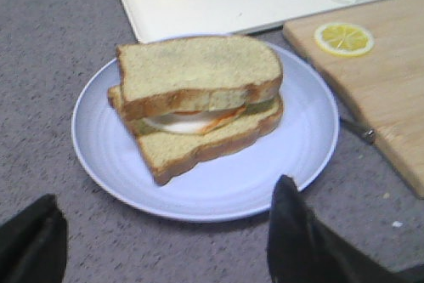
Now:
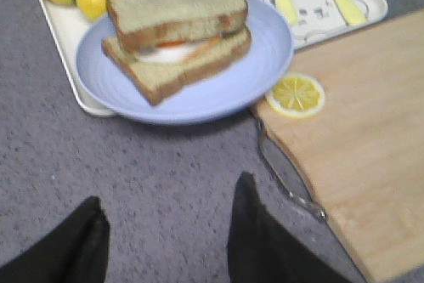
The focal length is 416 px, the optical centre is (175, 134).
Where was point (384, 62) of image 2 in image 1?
out of view
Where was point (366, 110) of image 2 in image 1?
[414, 53]
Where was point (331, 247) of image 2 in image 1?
[378, 163]
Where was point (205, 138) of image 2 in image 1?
hidden
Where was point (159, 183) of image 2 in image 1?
hidden
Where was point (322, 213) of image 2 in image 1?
[369, 131]
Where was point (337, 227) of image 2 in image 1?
[385, 141]
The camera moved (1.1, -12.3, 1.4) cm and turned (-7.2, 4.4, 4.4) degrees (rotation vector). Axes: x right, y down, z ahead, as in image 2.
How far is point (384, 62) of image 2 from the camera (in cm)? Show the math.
In image 1: out of view, so can't triangulate
Depth by eye ≈ 43.3 cm
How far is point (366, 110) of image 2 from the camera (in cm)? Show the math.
In image 1: (414, 53)
Lens distortion: small
Without the rotation = (414, 53) rotated by (7.2, -4.4, -4.4) degrees = (372, -16)
Disparity in y = -16 - 110 = -126 px
Pixels from centre = -16 - 134 = -150 px
Depth = (focal length · move down - pixels from centre · move ahead) / disparity = (416 · (-12.3) - (-150) · 1.4) / (-126) = (-5116.8 - (-210)) / (-126) = -4906.8 / (-126) = 38.9 cm
